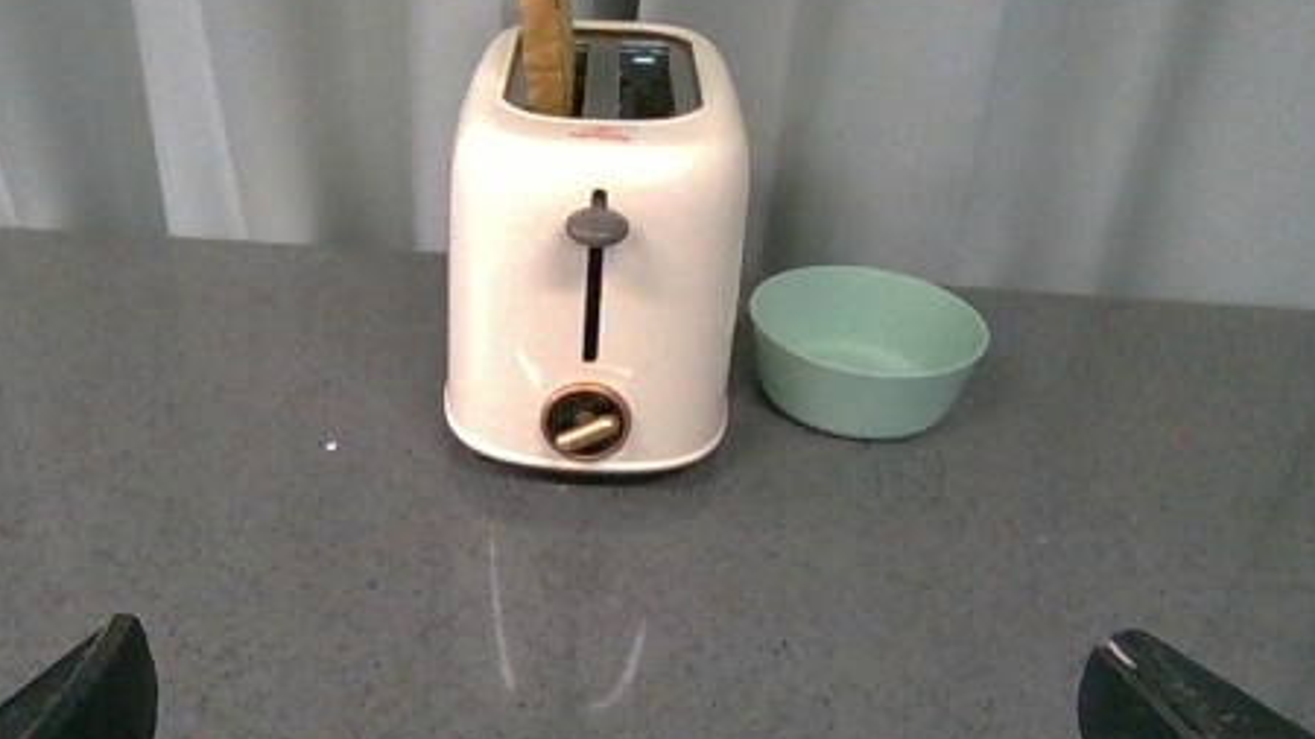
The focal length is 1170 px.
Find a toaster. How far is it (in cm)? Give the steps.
Position in the image: (594, 220)
Endpoints: (452, 242), (741, 251)
Size in pixels = sqrt((741 - 452)**2 + (251 - 242)**2) = 289 px
Real size ~ 12.1 cm
Depth = focal length * real size / size in pixels = 1170 * 12.1 / 289 = 49.0 cm
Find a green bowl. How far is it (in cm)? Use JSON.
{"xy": [840, 381], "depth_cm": 55.6}
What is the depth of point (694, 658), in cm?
45.0
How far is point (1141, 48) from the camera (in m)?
0.651
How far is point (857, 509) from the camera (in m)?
0.535
